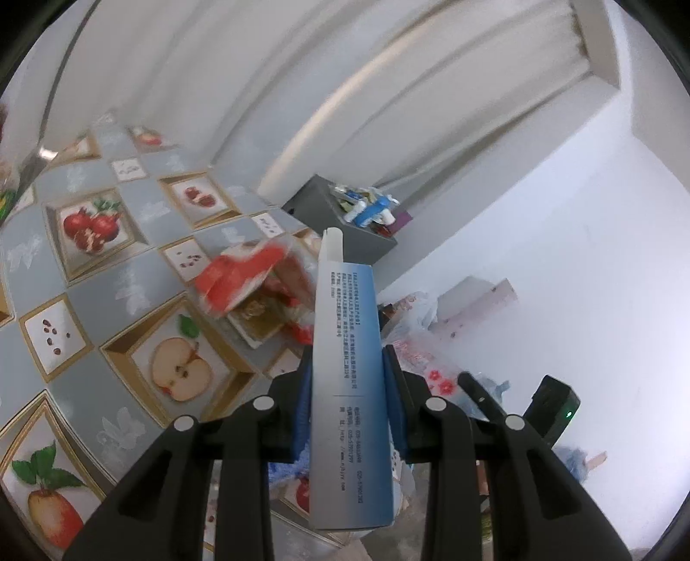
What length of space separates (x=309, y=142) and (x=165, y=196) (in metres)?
0.842

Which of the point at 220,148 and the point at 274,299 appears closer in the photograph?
the point at 274,299

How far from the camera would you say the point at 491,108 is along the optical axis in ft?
3.564

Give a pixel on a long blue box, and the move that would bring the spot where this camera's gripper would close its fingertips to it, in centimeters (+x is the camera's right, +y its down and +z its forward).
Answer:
(350,389), offset (0.2, 0.2, -3.4)

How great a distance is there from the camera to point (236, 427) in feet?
0.213

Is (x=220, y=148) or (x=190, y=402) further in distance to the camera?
(x=220, y=148)

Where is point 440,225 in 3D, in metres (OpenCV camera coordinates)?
(0.547, -0.379, 1.424)

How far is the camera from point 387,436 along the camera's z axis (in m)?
0.086

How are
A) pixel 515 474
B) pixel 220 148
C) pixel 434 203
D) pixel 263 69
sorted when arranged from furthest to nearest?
pixel 434 203
pixel 220 148
pixel 263 69
pixel 515 474

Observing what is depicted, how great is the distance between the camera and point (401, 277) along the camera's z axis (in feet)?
5.091

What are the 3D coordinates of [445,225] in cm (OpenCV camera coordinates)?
(56.9, -37.3, 140.5)

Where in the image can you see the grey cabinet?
(341, 225)

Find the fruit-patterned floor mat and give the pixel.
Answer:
(130, 276)

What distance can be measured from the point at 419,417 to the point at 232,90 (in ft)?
3.600

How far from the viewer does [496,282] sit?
1.614 metres

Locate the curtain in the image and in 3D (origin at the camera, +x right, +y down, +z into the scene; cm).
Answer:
(268, 86), at (-29.4, -78.0, 76.1)

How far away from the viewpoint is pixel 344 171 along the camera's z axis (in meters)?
1.281

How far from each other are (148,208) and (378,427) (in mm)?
408

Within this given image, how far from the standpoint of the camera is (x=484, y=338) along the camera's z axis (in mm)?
1592

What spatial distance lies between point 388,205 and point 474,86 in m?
0.875

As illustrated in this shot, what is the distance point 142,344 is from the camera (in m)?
0.211
